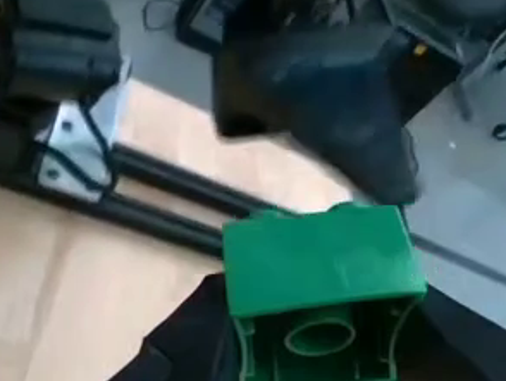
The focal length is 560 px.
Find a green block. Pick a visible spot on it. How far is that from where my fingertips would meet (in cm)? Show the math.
Where the fingertips would meet: pixel (322, 294), depth ≈ 10.9 cm
Green block: pixel (326, 285), depth ≈ 8.7 cm
Forward = object depth − fingertip depth = 8.7 − 10.9 = -2.2 cm
Right of the fingertips ≈ -0.1 cm
Down from the fingertips ≈ -0.5 cm
Total distance = √(forward² + right² + down²) = √((-2.2)² + (-0.1)² + (-0.5)²) = 2.3 cm
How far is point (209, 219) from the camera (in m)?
0.520
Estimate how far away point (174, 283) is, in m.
0.474
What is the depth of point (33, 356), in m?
0.372
